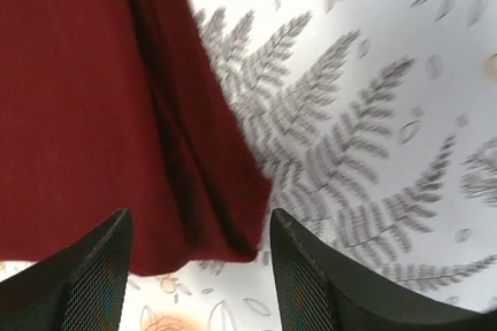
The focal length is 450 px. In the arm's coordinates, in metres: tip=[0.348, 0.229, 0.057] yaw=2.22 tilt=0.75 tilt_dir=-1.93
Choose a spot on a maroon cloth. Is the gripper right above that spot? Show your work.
Maroon cloth: pixel (21, 56)
Spot straight below the gripper: (243, 185)
Error right in the picture ≈ -0.104 m
Error up in the picture ≈ 0.049 m
Picture right, in the arm's axes = (cos(yaw), sin(yaw)) = (cos(2.22), sin(2.22)) = (-0.605, 0.797)
Picture up, in the arm's axes = (-sin(yaw), cos(yaw)) = (-0.797, -0.605)
Move = error right × picture right + error up × picture up = -0.104 × (-0.605, 0.797) + 0.049 × (-0.797, -0.605) = (0.024, -0.113) m
New position = tip + move = (0.348, 0.229) + (0.024, -0.113) = (0.372, 0.116) m
Length of the move = √(0.024² + (-0.113)²) = 0.116 m
Lined up (within 0.02 m)? 0.116 ≥ 0.02, so no
